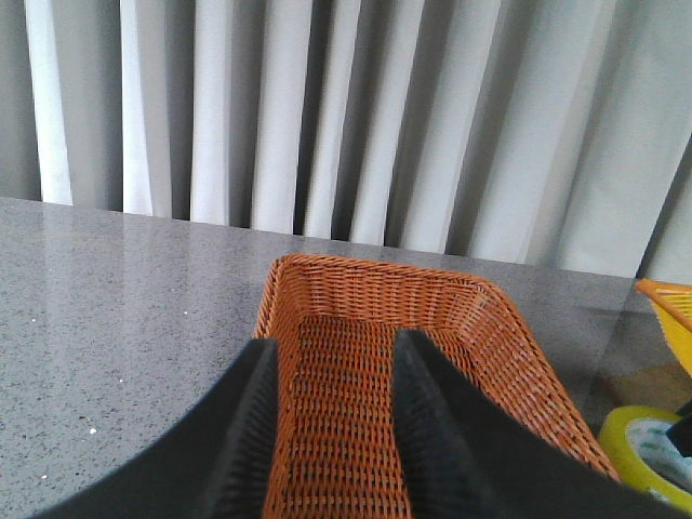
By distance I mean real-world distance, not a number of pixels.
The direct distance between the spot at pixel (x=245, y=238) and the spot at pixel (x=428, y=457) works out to 66 centimeters.
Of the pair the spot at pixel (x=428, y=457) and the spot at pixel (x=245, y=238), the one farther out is the spot at pixel (x=245, y=238).
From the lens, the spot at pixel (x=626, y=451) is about 38 centimeters away.
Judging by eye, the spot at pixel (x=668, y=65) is 68 centimeters from the camera.
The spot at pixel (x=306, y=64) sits 69 centimeters from the camera.
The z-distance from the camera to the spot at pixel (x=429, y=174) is 75 centimeters.
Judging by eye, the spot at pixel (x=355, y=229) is 79 centimeters from the camera.
